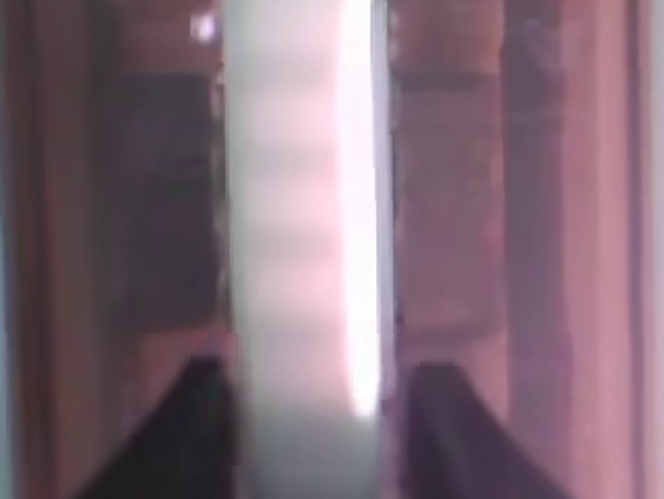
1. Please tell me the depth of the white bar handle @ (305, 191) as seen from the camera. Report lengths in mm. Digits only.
95
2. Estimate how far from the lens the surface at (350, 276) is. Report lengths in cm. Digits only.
9.6
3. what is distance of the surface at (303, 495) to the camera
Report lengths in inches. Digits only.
3.9
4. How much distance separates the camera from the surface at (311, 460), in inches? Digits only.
3.9
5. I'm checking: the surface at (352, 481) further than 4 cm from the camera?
yes
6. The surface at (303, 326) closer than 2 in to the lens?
no
